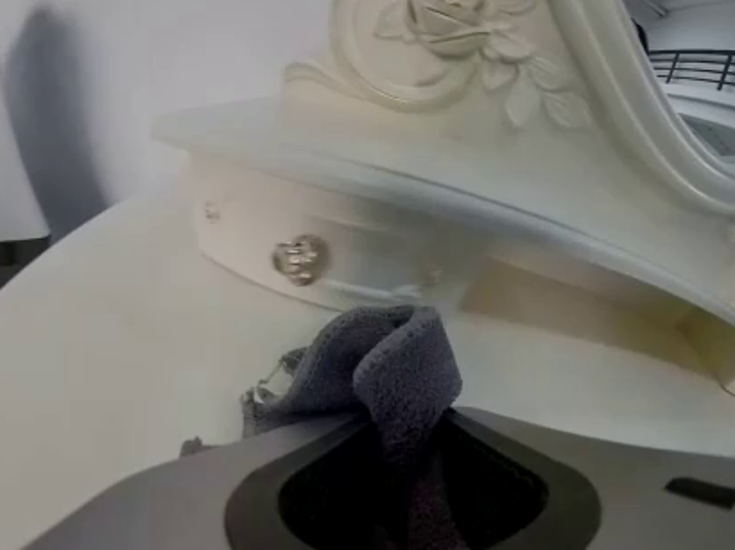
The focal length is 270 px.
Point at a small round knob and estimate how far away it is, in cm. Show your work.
Pixel: (300, 257)
Endpoints: (287, 242), (319, 274)
Size in pixels = √((319 − 287)² + (274 − 242)²) = 45 px
True size ≈ 2.1 cm
Depth = focal length × true size ÷ size in pixels = 270 × 2.1 ÷ 45 = 12.6 cm
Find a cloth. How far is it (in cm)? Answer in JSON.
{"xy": [395, 366], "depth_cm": 8.8}
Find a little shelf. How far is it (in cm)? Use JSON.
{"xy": [425, 174], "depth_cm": 10.2}
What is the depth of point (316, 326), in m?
0.144
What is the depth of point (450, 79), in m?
0.167
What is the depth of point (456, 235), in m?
0.123
